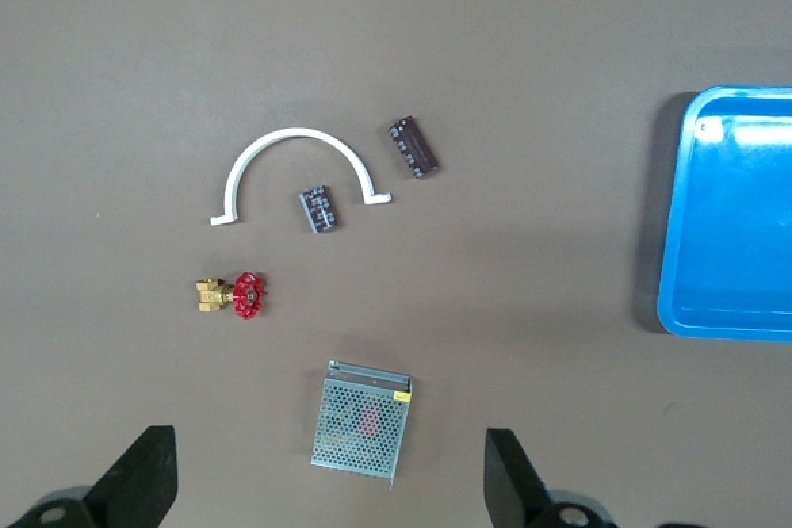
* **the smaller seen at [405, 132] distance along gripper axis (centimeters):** 40
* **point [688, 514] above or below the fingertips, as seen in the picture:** below
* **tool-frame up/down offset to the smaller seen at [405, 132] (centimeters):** 16 up
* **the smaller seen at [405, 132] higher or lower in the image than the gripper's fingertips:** higher
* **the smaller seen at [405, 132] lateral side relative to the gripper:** right
